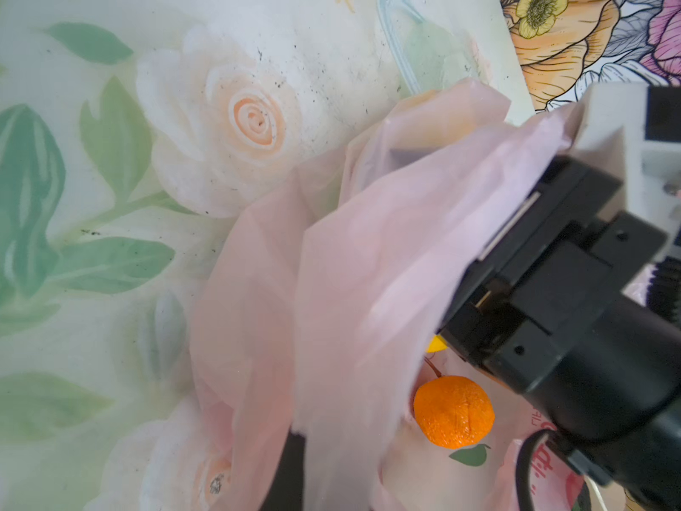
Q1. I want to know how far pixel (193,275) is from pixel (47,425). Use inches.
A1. 3 inches

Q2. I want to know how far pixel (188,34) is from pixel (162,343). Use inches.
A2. 6 inches

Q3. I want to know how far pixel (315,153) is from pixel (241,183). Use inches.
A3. 2 inches

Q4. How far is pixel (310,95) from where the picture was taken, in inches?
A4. 7 inches

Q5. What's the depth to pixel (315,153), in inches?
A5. 7 inches

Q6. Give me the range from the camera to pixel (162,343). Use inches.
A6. 5 inches

